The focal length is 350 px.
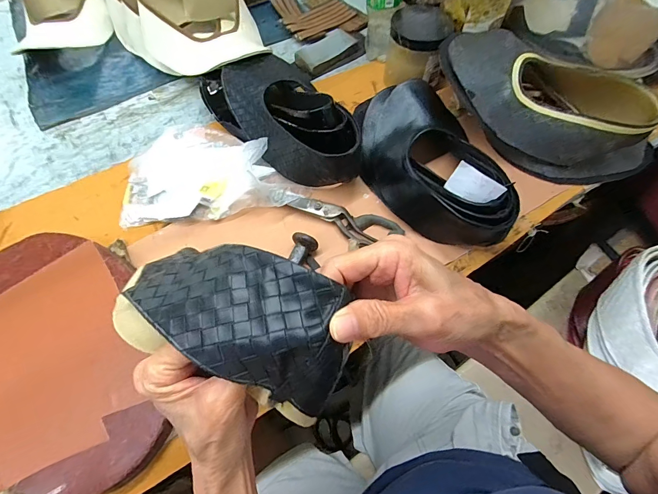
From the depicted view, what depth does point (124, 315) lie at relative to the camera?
223 mm

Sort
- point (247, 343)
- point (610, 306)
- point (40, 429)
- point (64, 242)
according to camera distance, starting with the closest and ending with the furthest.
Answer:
point (247, 343)
point (40, 429)
point (64, 242)
point (610, 306)

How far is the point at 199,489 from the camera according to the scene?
21.5cm

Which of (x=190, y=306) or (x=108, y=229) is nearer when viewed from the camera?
(x=190, y=306)

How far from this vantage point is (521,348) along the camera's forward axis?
0.737 ft

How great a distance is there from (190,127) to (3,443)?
40.9cm

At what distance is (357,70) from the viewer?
59.6cm

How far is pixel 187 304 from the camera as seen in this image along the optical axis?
195mm

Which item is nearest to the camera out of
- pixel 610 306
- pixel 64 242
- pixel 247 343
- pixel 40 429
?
pixel 247 343

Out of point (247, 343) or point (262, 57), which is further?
point (262, 57)

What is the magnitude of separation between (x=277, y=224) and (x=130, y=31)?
0.426 meters

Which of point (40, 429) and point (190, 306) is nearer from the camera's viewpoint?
point (190, 306)

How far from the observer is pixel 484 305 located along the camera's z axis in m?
0.198

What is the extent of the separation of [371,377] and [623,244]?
0.585 metres

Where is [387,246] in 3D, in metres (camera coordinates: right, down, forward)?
(0.033, 0.000, 0.196)

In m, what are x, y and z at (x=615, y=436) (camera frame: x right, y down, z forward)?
(0.199, 0.132, 0.242)

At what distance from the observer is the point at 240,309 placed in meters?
0.185

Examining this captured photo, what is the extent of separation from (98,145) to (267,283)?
0.502 meters

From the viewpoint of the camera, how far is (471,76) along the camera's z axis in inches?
17.71

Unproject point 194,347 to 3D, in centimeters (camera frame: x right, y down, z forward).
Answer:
(-7.1, 5.3, 18.3)

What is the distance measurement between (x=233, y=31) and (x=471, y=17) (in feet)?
1.201

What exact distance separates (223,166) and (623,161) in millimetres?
569

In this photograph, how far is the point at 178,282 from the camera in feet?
0.699
